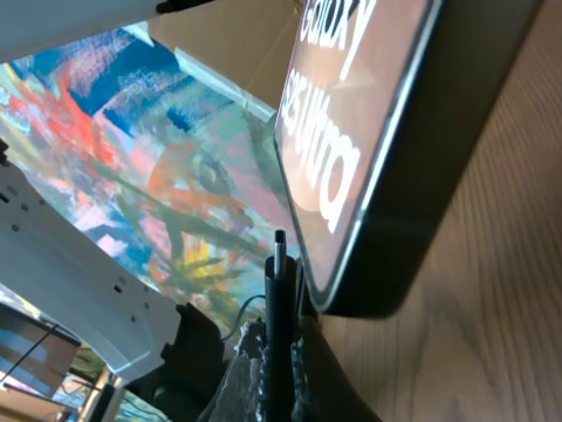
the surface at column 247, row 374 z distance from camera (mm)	68
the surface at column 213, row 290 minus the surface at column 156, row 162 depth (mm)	339
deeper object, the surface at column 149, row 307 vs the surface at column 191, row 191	surface at column 191, row 191
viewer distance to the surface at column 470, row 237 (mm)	308
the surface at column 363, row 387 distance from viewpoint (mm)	328
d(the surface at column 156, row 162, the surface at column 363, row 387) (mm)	784
